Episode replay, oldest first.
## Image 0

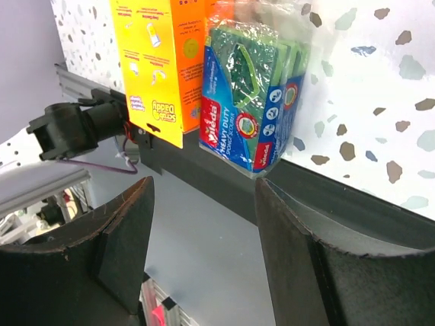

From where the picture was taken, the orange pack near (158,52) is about 28.1 cm away.
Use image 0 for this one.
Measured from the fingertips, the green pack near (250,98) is 12.9 cm away.
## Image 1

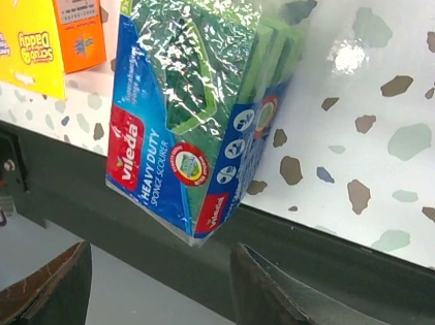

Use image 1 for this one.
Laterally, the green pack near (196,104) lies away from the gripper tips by 1.7 cm to the right.
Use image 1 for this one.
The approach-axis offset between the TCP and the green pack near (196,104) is 7.8 cm.
